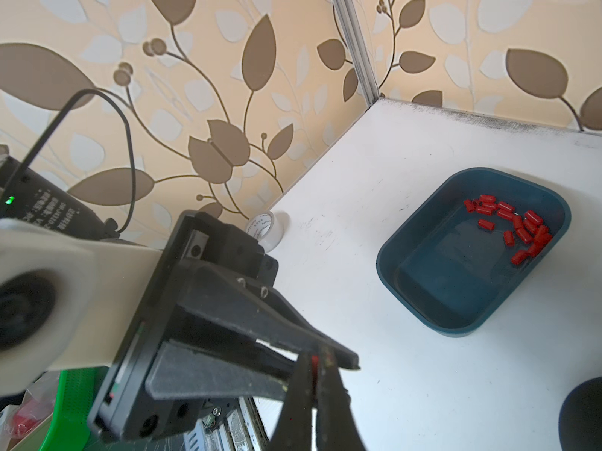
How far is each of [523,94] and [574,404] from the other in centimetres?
47.6

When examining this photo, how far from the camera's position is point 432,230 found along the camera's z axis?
1.467 ft

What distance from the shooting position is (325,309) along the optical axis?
1.580ft

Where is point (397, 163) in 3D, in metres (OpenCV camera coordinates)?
(0.228, -0.137, 0.587)

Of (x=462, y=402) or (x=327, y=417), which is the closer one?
(x=327, y=417)

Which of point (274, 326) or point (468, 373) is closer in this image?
point (274, 326)

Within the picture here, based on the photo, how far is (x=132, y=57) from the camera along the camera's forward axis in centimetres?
51.3

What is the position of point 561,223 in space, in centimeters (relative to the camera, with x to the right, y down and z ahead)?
(34.2, -0.3, 31.7)

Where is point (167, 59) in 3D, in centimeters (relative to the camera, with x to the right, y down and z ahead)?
(-28.0, -32.8, 54.0)

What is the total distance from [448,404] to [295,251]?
0.377m

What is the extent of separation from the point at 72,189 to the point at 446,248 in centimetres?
75.3

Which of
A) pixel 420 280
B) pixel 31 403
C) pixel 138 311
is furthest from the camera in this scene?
pixel 31 403

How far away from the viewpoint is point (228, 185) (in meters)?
0.722

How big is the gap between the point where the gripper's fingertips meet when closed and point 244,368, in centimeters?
3.3

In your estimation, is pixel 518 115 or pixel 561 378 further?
pixel 518 115

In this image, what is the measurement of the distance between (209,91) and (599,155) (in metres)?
0.751

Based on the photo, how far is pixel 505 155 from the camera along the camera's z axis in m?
0.461

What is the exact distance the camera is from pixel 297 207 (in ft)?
2.236

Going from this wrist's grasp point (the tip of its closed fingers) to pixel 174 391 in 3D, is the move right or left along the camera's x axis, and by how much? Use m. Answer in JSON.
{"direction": "left", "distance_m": 0.062}

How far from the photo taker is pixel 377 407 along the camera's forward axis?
35.8 centimetres

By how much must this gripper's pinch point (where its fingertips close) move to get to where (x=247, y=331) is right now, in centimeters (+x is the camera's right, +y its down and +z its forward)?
(-2.7, -0.7, 1.4)

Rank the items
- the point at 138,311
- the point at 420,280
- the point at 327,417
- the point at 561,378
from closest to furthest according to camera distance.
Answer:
1. the point at 327,417
2. the point at 138,311
3. the point at 561,378
4. the point at 420,280

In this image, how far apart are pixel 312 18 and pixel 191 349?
0.763 m

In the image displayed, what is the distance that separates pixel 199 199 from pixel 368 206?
0.448 metres

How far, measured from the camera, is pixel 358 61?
2.407ft

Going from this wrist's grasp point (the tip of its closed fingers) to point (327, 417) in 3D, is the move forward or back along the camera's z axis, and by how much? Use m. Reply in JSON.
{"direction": "back", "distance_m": 0.029}

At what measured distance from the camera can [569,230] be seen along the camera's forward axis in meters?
0.349
